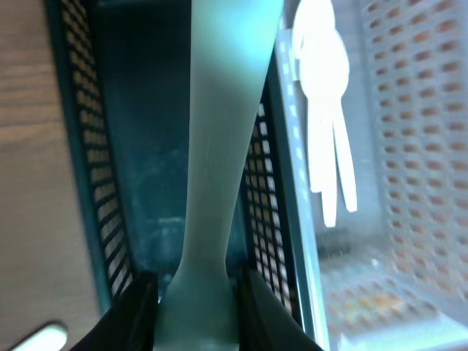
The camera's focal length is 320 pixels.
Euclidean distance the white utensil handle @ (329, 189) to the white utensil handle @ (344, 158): 3 cm
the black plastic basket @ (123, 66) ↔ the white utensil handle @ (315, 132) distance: 17 cm
